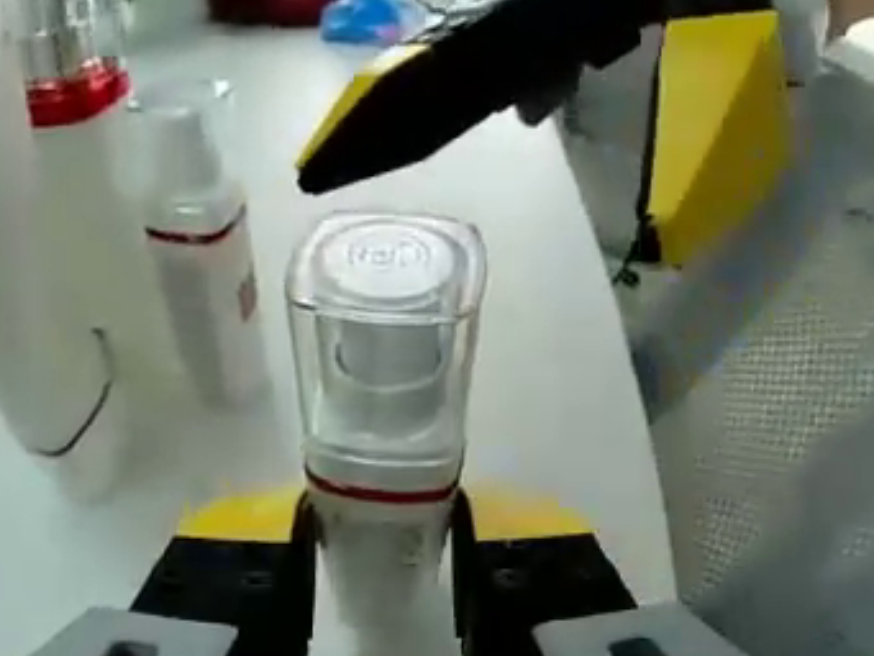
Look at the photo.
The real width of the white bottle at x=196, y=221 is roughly 0.03m.
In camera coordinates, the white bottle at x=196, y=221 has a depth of 0.15m.
